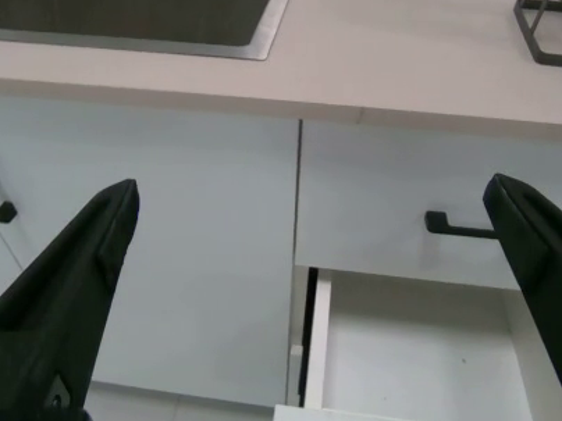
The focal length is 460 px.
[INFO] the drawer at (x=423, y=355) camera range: 634 millimetres
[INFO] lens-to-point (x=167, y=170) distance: 452 millimetres
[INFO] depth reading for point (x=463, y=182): 421 millimetres
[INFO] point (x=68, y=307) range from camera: 85 millimetres
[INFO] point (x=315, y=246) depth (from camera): 502 millimetres
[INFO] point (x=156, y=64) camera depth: 412 millimetres
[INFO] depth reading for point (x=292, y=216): 475 millimetres
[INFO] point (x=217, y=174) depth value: 448 millimetres
